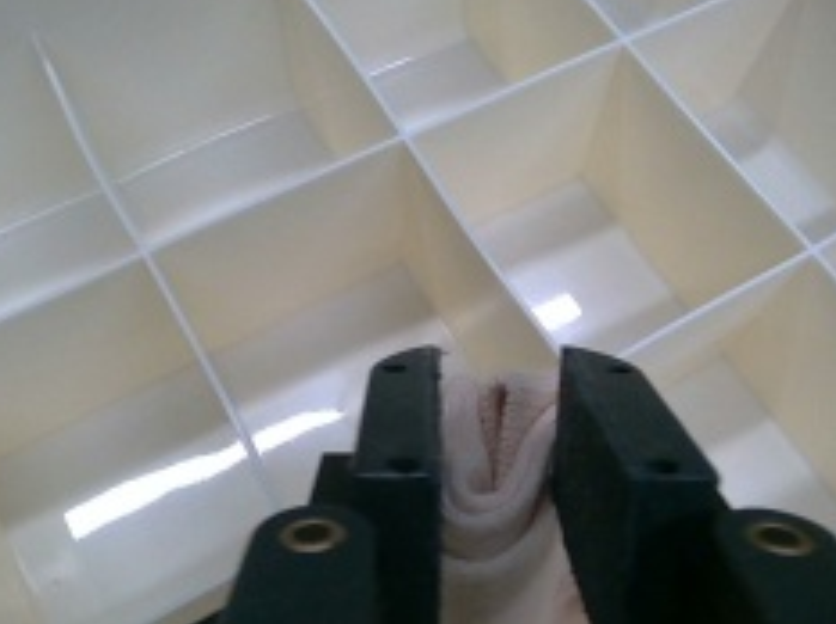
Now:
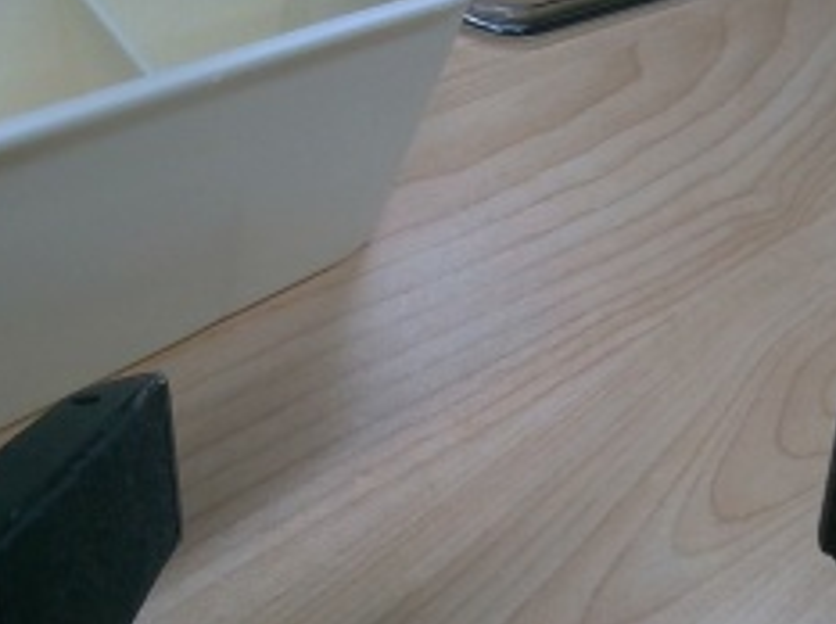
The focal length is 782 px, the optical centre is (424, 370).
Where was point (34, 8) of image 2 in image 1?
[776, 290]
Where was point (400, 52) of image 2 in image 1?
out of view
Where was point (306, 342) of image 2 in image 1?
out of view
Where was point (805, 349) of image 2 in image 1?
out of view
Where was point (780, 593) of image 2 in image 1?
out of view
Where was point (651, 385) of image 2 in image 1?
out of view
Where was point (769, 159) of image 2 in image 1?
out of view
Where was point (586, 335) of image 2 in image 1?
out of view
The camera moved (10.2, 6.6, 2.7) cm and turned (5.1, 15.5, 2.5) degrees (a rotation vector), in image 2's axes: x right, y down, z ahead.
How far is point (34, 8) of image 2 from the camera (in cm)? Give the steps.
Match in image 1: (776, 290)
Lens distortion: small
With the camera's turn undone = (776, 290) rotated by (-5.1, -15.5, -2.5) degrees = (541, 354)
Disparity in x = 541 - 34 = 507 px
Pixels from centre = 541 - 424 = 117 px
Depth = (focal length * move right - pixels from centre * move ahead) / disparity = (782 * 10.2 - 117 * 2.7) / 507 = (7976.4 - 315.9) / 507 = 7660.5 / 507 = 15.1 cm
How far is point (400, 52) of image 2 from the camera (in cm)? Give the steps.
Match in image 1: out of view, so can't triangulate
Estimated depth ~ 12.5 cm
